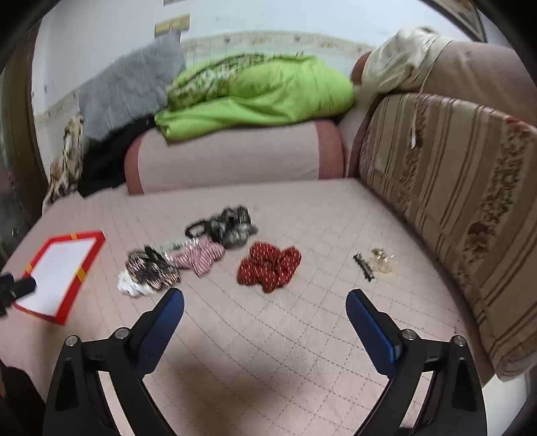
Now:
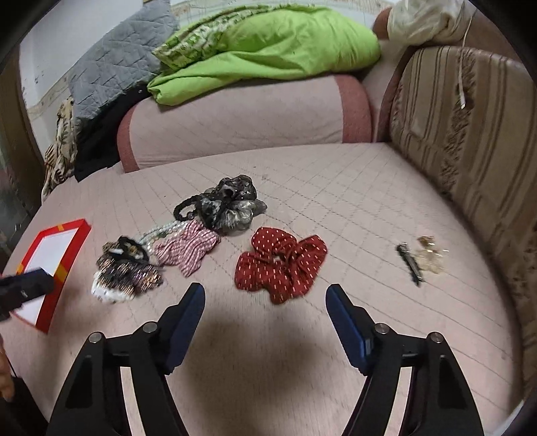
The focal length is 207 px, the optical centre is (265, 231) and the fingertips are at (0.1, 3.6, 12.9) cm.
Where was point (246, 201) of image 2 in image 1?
[243, 225]
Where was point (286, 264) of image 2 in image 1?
[273, 265]
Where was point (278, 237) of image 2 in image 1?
[267, 248]
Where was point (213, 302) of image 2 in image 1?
[222, 293]
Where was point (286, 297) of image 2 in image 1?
[274, 286]
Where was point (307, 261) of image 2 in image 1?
[288, 263]
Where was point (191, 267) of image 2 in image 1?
[205, 269]
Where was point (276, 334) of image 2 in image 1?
[268, 312]
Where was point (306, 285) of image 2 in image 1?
[288, 278]
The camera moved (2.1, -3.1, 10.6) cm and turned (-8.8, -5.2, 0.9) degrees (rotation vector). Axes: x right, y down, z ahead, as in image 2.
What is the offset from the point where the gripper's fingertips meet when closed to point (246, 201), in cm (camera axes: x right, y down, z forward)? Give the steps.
In image 1: (243, 225)
Lens distortion: too large to triangulate
Depth ≈ 28.5 cm
Right of the camera = (x − centre x) × depth ÷ focal length = (246 − 265) × 28.5 ÷ 207 = -2.6 cm
Down from the camera = (y − centre y) × depth ÷ focal length = (201 − 231) × 28.5 ÷ 207 = -4.1 cm
From the fingertips = (right, down, depth) − fingertips = (-2.6, -4.1, 28.5) − (0.1, 3.6, 12.9) = (-2.7, -7.7, 15.6) cm
Between the fingers? no
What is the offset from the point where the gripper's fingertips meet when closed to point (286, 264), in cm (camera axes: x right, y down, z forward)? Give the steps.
In image 1: (273, 265)
Lens distortion: small
With the camera's turn undone = (273, 265) rotated by (8.8, 5.2, -0.9) degrees = (292, 233)
Parallax in y = 233 − 264 = -31 px
Pixels from centre = 233 − 231 = 2 px
Depth = (focal length × move down − pixels from centre × move ahead) ÷ parallax = (207 × (-3.1) − 2 × 10.6) ÷ (-31) = (-641.7 − 21.2) ÷ (-31) = -662.9 ÷ (-31) = 21.4 cm
Right of the camera = (x − centre x) × depth ÷ focal length = (286 − 265) × 21.4 ÷ 207 = 2.2 cm
Down from the camera = (y − centre y) × depth ÷ focal length = (264 − 231) × 21.4 ÷ 207 = 3.4 cm
From the fingertips = (right, down, depth) − fingertips = (2.2, 3.4, 21.4) − (0.1, 3.6, 12.9) = (2.1, -0.2, 8.5) cm
Between the fingers? no
